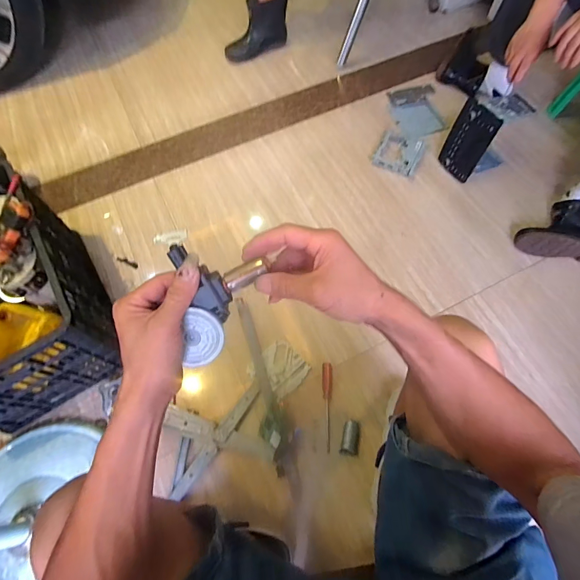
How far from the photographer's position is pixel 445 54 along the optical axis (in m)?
1.191

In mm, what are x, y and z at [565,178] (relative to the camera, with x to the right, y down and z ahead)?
(785, -318, 985)

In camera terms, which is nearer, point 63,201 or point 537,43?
point 537,43

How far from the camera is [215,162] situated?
1080 millimetres

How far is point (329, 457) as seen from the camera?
29.08 inches

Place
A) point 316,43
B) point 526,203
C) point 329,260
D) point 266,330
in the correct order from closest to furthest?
point 329,260 < point 266,330 < point 526,203 < point 316,43

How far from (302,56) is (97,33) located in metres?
0.791

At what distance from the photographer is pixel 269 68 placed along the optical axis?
1237mm

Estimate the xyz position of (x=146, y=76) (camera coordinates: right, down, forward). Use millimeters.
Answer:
(-510, -760, 1230)

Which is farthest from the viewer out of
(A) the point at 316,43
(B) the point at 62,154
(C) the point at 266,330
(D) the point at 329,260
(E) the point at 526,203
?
(A) the point at 316,43

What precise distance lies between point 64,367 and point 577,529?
2.646 feet

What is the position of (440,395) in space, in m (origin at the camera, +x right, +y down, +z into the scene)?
(0.147, 0.103, 0.337)

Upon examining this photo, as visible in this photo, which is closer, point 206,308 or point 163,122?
point 206,308

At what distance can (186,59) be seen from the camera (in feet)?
4.097

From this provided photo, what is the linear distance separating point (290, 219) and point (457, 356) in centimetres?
74.9

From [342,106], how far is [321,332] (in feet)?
2.667

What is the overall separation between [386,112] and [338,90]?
20.3 centimetres

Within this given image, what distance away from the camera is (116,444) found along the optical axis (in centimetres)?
30.0

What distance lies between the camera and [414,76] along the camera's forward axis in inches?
47.65

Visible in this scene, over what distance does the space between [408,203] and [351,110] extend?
413 millimetres

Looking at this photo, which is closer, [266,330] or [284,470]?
[284,470]

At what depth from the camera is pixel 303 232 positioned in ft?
1.025

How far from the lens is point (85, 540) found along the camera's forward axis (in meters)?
0.283
